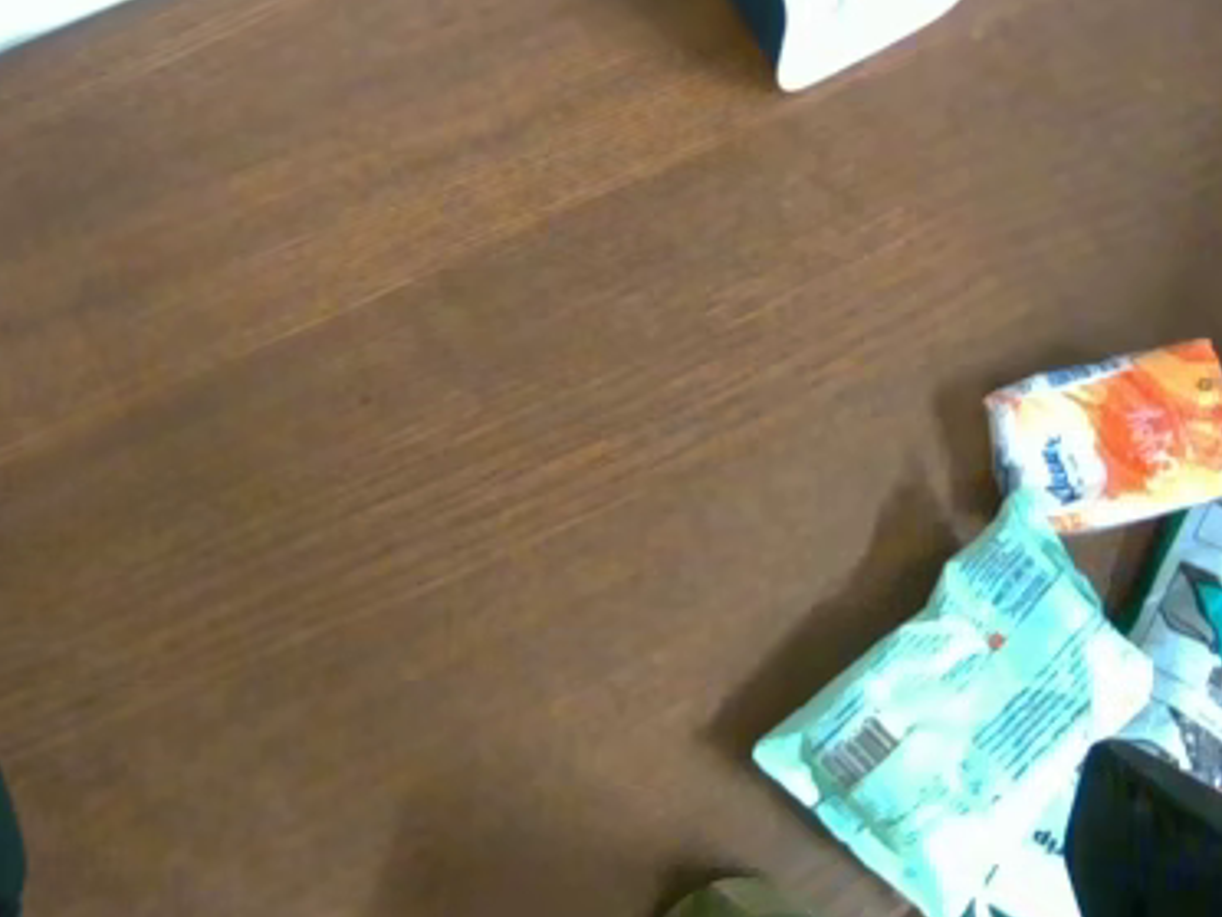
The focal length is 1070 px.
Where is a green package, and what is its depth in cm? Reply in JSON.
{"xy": [931, 747], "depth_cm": 34.0}
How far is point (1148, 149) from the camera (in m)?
0.410
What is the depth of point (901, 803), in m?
0.339
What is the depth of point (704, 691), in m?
0.369
